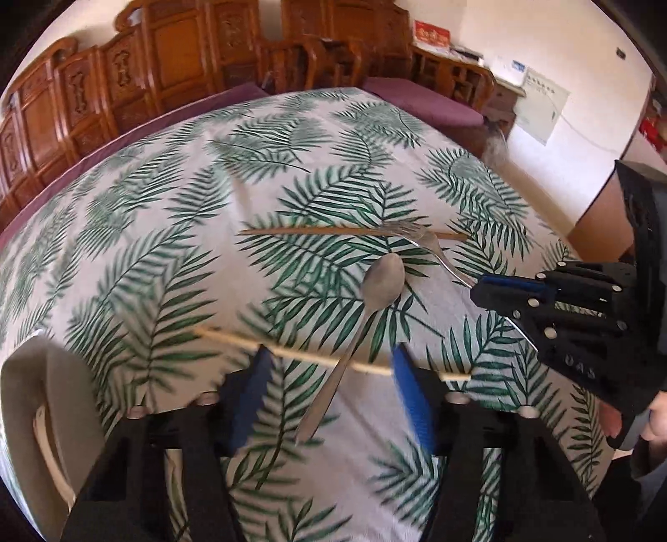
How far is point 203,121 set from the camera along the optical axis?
352mm

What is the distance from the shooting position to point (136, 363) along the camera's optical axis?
0.142 metres

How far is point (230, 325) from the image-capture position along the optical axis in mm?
166

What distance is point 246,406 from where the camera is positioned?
0.081m

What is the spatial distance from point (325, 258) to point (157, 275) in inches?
5.73

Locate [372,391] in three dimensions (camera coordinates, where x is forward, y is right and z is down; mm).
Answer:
(149, 25, 67)

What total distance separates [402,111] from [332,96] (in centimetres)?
14.5

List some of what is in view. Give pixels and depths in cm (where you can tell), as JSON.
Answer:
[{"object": "grey tray", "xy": [66, 400]}, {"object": "brown chopstick", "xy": [325, 229], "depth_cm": 21.6}]

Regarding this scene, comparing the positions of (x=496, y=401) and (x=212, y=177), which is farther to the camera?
(x=212, y=177)

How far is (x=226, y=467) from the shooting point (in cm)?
11.5

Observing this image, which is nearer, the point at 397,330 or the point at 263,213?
the point at 397,330

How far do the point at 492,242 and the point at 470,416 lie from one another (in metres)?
0.220

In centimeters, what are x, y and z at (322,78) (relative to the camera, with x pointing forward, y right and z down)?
(49.4, -2.8, -51.7)

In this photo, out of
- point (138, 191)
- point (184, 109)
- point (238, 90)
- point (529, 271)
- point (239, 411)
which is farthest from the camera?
point (238, 90)

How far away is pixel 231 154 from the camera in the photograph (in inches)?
11.09

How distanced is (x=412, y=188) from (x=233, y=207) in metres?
0.189

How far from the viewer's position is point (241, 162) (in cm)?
27.2

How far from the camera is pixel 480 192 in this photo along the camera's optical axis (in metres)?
0.274
